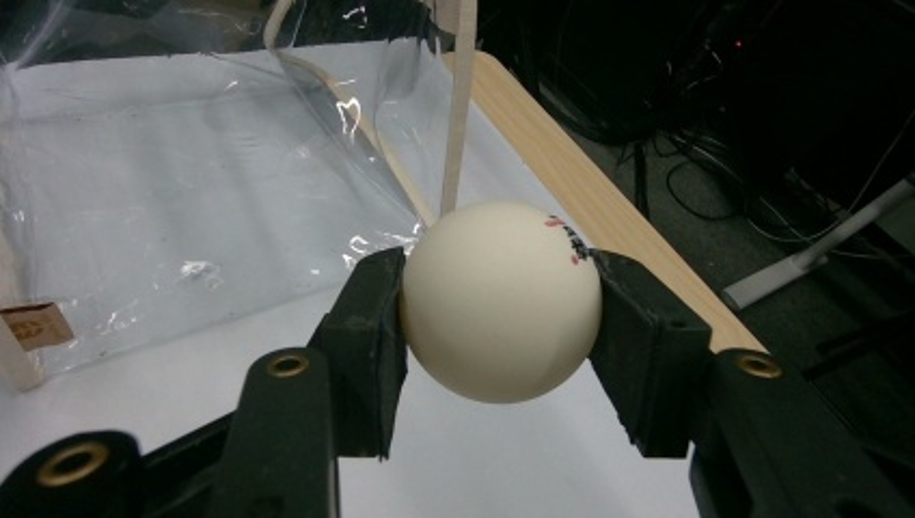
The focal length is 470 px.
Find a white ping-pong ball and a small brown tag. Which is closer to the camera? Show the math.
White ping-pong ball: pixel (499, 296), depth ≈ 7.9 cm
Small brown tag: pixel (35, 322), depth ≈ 20.4 cm
Compare the depths: 7.9 < 20.4
Closer: white ping-pong ball
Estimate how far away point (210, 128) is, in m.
0.362
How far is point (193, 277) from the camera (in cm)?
28.5
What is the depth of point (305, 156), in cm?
36.8
